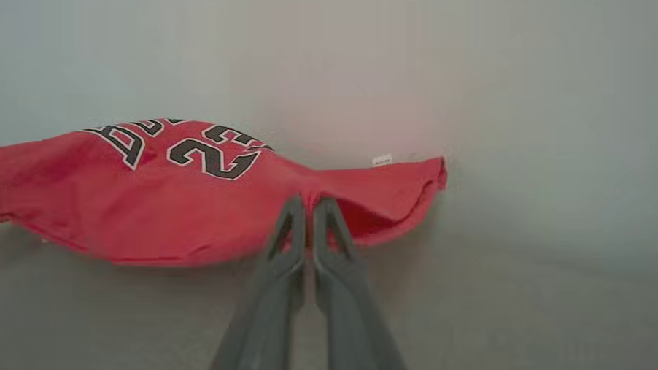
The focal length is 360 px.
For the small white label at (382, 160) versus the spot at pixel (613, 52), the deeper object is the small white label at (382, 160).
The real-world distance between the spot at pixel (649, 185) and the small white label at (382, 160) is approximately 212mm.
The estimated distance from the spot at pixel (618, 214) to the spot at pixel (403, 53) is 221mm.
Between the spot at pixel (23, 318) and the spot at pixel (230, 26), the one closer to the camera is the spot at pixel (23, 318).
